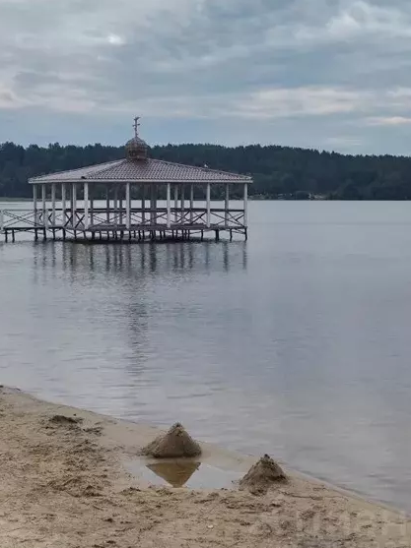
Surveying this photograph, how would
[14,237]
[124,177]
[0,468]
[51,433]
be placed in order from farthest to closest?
1. [14,237]
2. [124,177]
3. [51,433]
4. [0,468]

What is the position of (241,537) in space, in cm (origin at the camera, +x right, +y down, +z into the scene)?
(29, 207, 707)

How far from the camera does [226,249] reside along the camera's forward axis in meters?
45.4

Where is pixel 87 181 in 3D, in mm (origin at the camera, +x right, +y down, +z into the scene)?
(-5545, -4344, 41546)

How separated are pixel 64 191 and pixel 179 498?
124 ft

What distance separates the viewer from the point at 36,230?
50.8 metres

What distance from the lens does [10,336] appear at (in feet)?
60.9

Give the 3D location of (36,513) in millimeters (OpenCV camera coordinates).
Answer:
(-1383, 1964, 7337)

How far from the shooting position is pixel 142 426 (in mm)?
11256

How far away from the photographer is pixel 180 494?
27.3 feet

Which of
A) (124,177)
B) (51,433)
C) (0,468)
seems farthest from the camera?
(124,177)

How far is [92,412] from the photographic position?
11.9 meters

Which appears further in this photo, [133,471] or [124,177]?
[124,177]

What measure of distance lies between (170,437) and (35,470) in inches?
64.0

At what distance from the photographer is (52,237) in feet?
168

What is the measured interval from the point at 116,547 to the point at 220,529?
1044 millimetres

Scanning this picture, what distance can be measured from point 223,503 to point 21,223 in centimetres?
6041

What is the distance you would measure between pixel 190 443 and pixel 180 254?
1223 inches

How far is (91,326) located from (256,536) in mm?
13138

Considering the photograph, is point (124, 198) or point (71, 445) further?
point (124, 198)

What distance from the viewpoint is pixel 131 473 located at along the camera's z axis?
358 inches

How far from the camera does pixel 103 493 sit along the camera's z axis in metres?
8.18

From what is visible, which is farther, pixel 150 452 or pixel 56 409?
pixel 56 409
